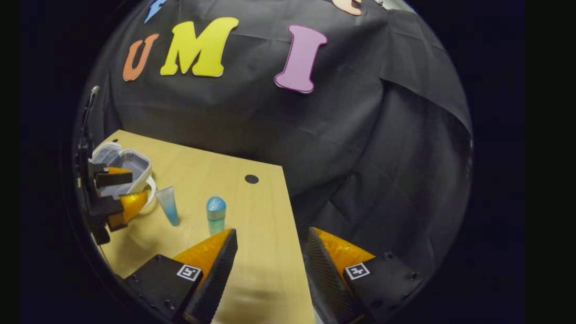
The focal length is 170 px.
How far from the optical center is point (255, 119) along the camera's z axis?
709 mm

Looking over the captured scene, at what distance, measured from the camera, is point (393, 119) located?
730 millimetres

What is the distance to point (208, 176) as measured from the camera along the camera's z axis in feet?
1.95

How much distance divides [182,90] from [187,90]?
0.03 metres

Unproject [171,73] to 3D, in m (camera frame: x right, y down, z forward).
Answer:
(-0.490, -0.456, 0.531)

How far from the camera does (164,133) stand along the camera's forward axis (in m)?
0.66

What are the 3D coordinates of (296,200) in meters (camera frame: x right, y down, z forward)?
(0.054, 0.263, 1.015)

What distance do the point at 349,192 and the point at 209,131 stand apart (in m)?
0.83

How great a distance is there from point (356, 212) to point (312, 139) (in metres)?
0.53

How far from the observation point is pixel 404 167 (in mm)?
672

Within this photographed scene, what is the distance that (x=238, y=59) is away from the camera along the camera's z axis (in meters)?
0.56

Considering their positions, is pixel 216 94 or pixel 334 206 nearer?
pixel 216 94

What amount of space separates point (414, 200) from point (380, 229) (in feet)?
0.85

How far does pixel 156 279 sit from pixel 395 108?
98.2 cm

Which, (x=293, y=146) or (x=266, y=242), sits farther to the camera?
(x=293, y=146)

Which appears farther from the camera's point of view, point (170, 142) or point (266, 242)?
point (170, 142)

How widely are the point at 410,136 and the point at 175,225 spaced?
0.97 m

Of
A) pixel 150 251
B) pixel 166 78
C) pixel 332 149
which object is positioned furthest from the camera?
pixel 332 149

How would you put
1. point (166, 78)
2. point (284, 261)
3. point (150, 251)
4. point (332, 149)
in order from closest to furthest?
1. point (150, 251)
2. point (284, 261)
3. point (166, 78)
4. point (332, 149)

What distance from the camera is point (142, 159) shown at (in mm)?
420

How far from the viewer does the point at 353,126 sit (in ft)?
2.65

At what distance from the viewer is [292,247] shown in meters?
0.44

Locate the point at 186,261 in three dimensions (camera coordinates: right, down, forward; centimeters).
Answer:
(-6.1, 6.9, 7.4)
